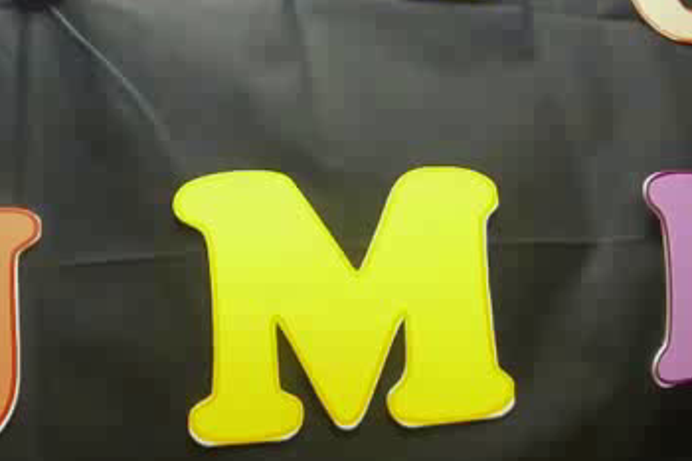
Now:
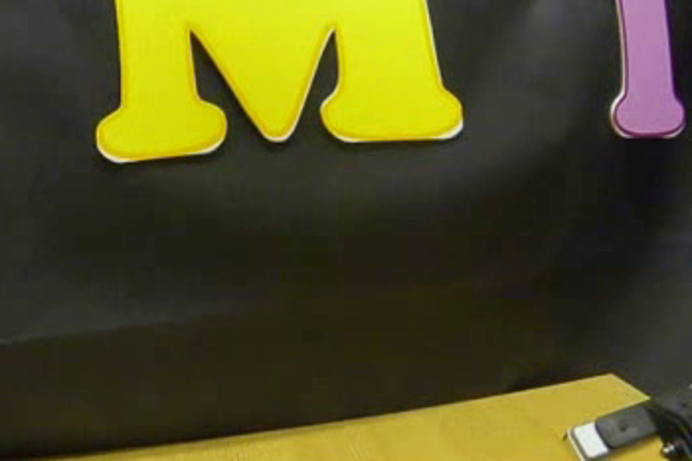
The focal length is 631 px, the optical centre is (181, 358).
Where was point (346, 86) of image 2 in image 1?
[412, 372]
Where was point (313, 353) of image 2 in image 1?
out of view
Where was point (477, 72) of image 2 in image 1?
[531, 344]
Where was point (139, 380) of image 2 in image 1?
out of view
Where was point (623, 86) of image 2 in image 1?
[667, 336]
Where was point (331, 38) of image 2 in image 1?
[401, 326]
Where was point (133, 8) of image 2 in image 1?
[227, 300]
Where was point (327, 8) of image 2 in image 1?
[398, 295]
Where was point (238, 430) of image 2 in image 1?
out of view
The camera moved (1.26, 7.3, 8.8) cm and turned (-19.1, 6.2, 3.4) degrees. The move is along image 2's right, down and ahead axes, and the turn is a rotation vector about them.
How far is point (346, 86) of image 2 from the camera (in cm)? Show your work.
Same point in image 1: (412, 372)
Lens distortion: too large to triangulate
Estimated depth ≈ 49.8 cm
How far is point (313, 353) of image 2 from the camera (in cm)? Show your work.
Same point in image 1: out of view, so can't triangulate
Estimated depth ≈ 63.2 cm
